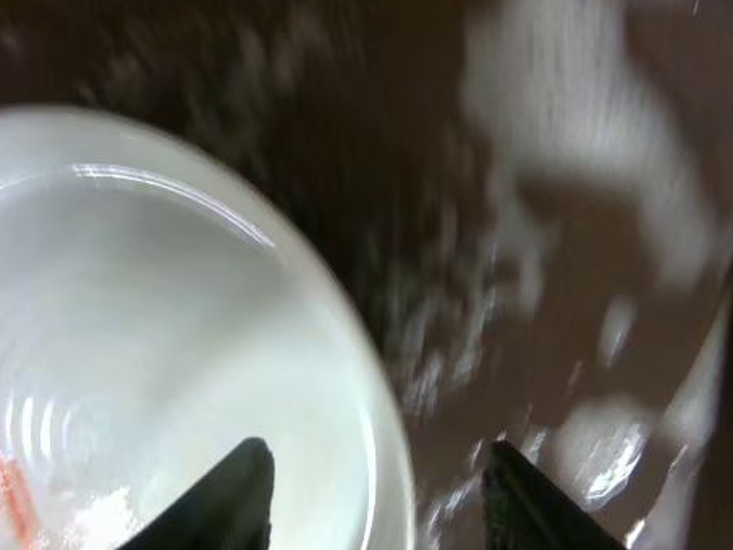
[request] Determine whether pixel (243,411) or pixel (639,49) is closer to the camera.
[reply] pixel (639,49)
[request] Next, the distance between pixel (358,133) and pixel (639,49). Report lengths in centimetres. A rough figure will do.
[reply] approximately 7 cm
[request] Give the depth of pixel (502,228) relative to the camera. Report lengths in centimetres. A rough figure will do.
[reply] approximately 12 cm
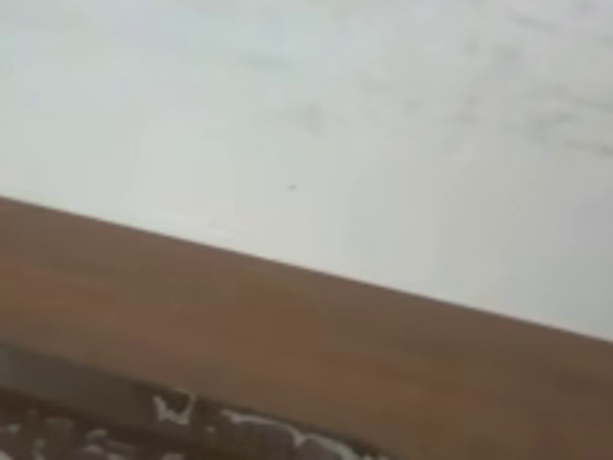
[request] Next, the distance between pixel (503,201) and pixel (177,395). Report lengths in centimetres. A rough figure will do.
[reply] approximately 27 cm
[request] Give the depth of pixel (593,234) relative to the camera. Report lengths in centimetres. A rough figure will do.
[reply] approximately 62 cm
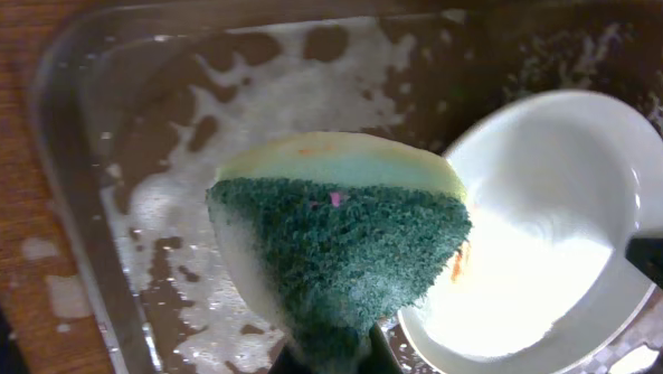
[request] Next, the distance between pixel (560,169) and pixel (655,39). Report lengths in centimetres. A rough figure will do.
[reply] approximately 9 cm
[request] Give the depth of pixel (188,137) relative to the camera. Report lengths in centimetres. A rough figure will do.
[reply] approximately 18 cm
